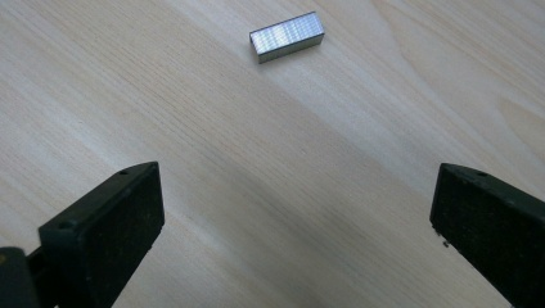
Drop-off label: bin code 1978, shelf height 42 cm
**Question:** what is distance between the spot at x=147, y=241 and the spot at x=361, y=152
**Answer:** 10.2 cm

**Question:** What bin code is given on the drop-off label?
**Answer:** The bin code is 1978.

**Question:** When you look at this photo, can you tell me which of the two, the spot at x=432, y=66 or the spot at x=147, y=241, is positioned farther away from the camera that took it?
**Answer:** the spot at x=432, y=66

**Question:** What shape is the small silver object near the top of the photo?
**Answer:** It is a long rectangular block.

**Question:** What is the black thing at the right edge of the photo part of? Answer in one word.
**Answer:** Gripper

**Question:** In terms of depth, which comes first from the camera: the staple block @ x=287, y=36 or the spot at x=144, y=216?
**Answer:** the spot at x=144, y=216

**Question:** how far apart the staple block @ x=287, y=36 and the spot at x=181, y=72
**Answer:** 5.5 cm

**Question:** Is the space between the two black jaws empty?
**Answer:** Yes, there is only bare table surface between the jaws.

